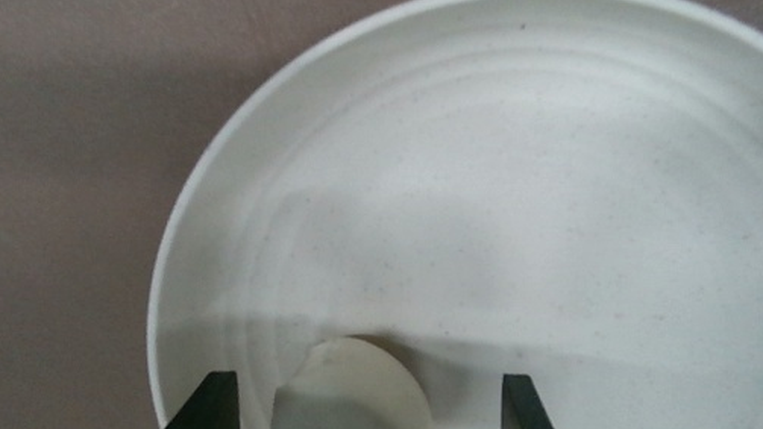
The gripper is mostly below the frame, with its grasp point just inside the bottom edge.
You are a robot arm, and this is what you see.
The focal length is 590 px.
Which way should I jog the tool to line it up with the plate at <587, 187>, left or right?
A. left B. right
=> B
